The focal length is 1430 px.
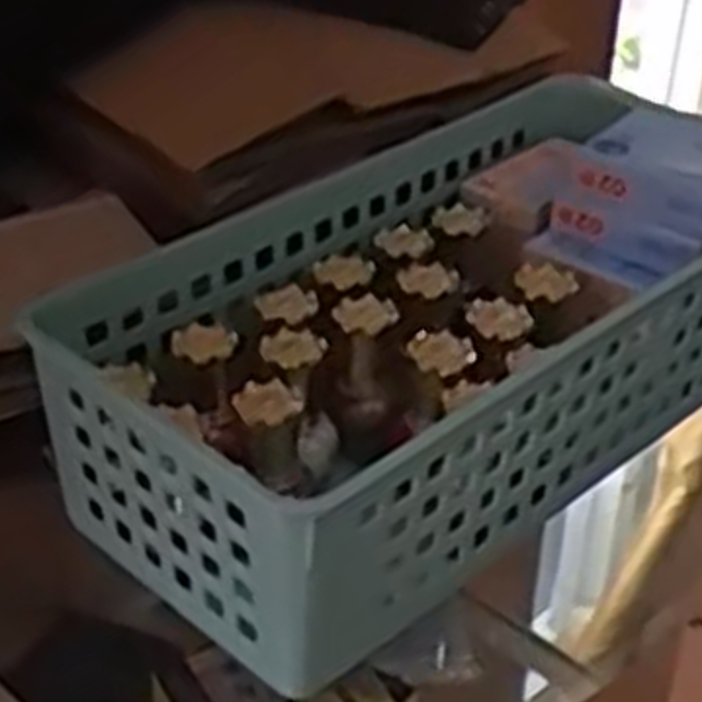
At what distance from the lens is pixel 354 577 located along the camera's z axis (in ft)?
1.390

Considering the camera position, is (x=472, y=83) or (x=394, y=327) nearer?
(x=394, y=327)

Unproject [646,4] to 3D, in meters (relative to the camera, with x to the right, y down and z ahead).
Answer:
(0.288, -0.337, 1.377)

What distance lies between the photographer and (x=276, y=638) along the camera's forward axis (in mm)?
426

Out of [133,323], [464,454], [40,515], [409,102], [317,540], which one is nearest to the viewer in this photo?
[317,540]

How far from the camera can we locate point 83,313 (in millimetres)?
470

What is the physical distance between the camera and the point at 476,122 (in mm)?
588

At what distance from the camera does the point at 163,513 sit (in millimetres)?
443

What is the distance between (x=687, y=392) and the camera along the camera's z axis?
0.538m

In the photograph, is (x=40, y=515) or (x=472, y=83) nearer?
(x=472, y=83)

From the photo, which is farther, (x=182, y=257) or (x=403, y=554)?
(x=182, y=257)

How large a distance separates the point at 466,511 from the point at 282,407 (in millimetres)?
67

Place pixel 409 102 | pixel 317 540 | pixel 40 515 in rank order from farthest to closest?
1. pixel 40 515
2. pixel 409 102
3. pixel 317 540

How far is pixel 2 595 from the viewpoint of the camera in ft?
2.571

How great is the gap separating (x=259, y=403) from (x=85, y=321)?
0.065 m

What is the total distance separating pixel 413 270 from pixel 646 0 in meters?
0.937

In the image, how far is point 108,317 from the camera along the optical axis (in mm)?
481

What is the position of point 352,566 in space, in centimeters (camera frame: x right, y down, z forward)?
(0.1, 6.2, 41.9)

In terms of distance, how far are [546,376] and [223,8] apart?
0.888 ft

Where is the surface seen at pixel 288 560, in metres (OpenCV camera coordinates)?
(-0.017, 0.058, 0.398)

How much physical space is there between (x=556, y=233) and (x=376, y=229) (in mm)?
69

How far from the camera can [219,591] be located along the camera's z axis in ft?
1.437

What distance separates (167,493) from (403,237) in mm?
166
